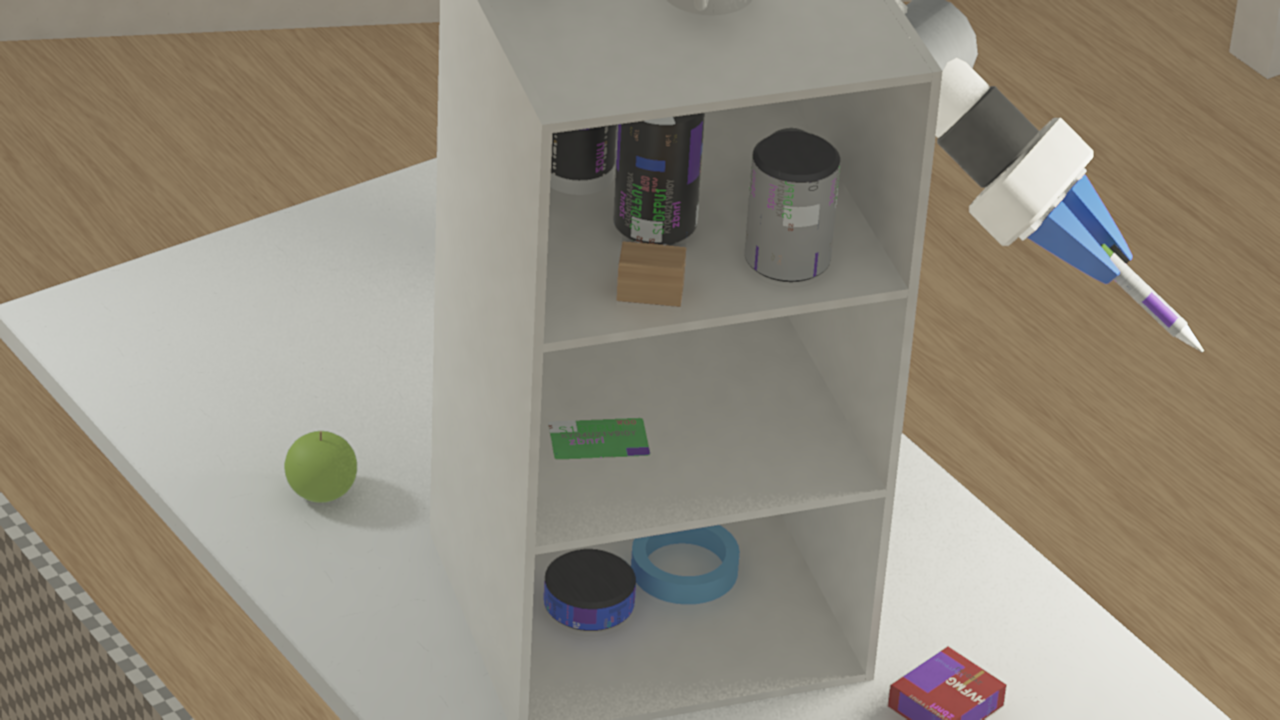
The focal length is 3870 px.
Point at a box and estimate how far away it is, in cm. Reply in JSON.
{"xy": [947, 690], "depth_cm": 349.8}
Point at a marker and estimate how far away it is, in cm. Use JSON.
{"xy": [1151, 301], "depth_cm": 357.0}
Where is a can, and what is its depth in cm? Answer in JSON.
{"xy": [589, 589], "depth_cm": 356.2}
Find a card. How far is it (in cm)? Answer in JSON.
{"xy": [598, 438], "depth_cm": 344.4}
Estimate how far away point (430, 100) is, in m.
5.962
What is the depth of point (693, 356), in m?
3.549
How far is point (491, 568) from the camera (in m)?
3.454
